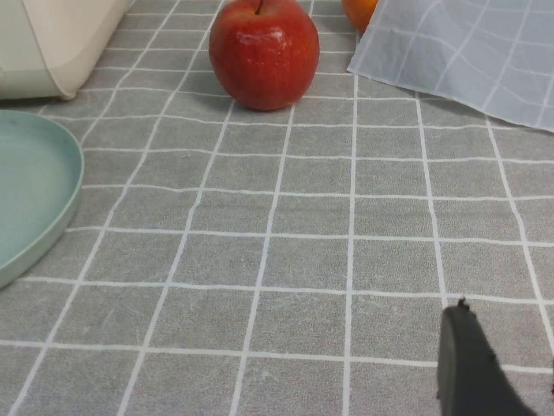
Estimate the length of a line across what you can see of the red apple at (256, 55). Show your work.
Physical size: about 7.9 cm
Endpoints: (209, 55), (318, 55)
Apparent size = 318 - 209 = 109 px
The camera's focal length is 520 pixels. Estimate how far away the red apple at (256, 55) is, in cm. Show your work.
Distance = focal length * physical size / apparent size = 520 * 7.9 / 109 = 37.7 cm
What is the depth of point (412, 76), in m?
0.417
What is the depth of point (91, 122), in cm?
39.7
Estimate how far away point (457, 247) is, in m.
0.295
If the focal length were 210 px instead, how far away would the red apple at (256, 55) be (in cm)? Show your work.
Distance = focal length * physical size / apparent size = 210 * 7.9 / 109 = 15.2 cm
